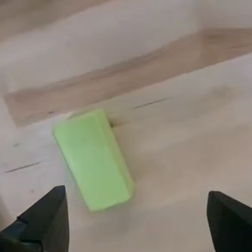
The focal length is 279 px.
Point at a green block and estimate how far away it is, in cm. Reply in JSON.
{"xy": [93, 160], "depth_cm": 17.4}
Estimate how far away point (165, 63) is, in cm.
17.5
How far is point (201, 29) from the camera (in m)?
0.170
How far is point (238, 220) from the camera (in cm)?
8.0
